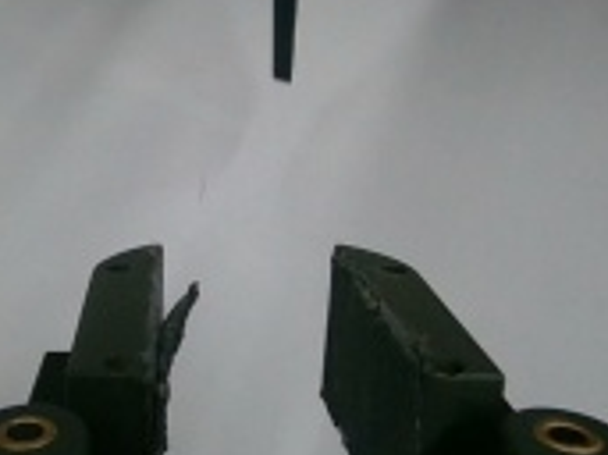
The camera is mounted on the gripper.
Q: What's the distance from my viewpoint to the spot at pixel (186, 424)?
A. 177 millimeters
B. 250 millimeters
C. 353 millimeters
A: A.
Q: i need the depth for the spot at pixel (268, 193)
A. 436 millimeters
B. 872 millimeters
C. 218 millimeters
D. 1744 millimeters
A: C.
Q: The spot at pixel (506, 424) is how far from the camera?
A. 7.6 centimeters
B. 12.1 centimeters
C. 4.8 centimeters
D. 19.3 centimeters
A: A.
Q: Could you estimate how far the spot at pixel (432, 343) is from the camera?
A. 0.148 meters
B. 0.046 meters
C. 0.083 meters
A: C.
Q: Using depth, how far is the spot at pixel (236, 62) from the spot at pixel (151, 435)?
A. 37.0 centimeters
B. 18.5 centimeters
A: B.
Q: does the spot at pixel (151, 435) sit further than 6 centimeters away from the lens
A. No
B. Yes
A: B.
